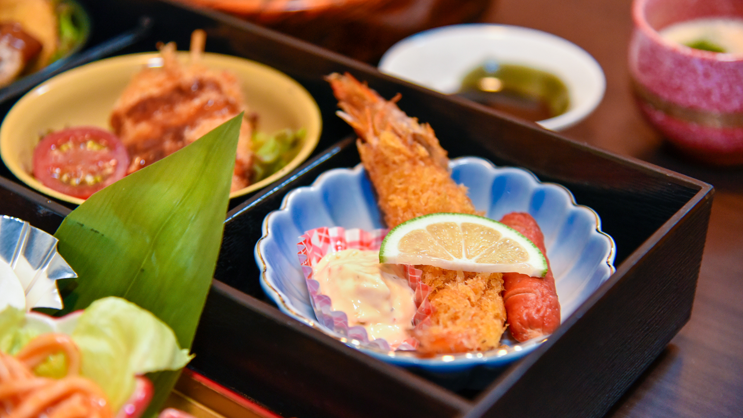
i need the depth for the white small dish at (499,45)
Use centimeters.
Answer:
about 39.5 centimeters
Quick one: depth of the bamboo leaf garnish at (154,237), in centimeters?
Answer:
about 24.5 centimeters
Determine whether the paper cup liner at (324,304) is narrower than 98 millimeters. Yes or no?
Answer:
yes
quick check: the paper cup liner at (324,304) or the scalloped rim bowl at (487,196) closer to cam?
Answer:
the paper cup liner
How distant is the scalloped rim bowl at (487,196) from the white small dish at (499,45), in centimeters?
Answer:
about 12.5 centimeters
